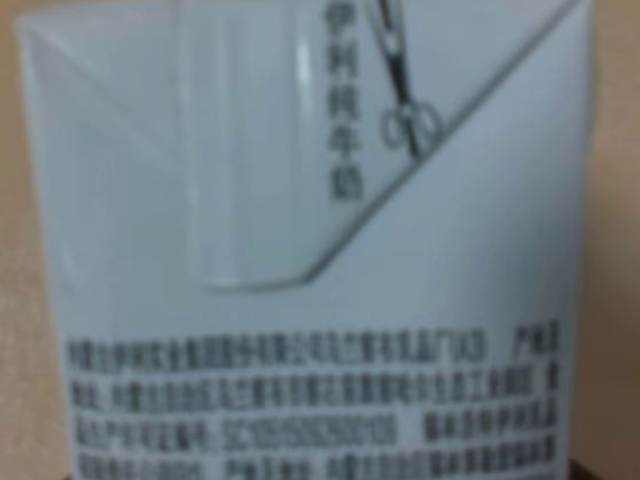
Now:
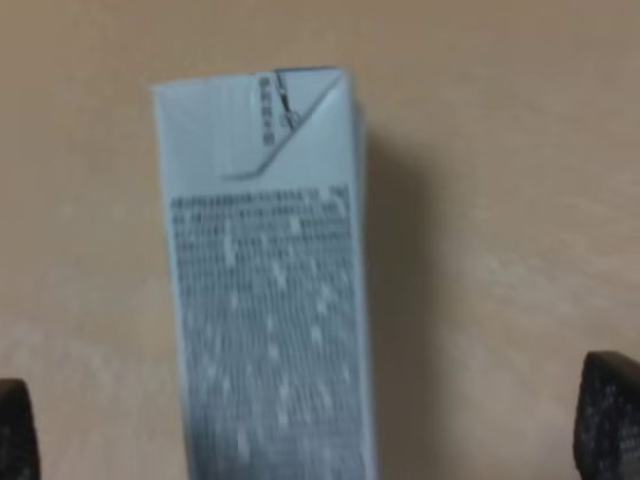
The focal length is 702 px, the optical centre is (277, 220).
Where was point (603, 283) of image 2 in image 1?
out of view
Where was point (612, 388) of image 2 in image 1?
on the gripper
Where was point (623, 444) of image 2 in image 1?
on the gripper
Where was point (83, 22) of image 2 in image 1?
out of view
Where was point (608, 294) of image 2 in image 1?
out of view
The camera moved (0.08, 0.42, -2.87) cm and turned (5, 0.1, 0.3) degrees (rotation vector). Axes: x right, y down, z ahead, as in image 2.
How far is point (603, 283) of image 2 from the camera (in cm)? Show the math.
In image 1: out of view, so can't triangulate
Depth by eye ≈ 21.6 cm
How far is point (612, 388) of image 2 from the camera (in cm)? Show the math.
In image 1: it moves with the camera, so can't triangulate
Depth by eye ≈ 11.5 cm
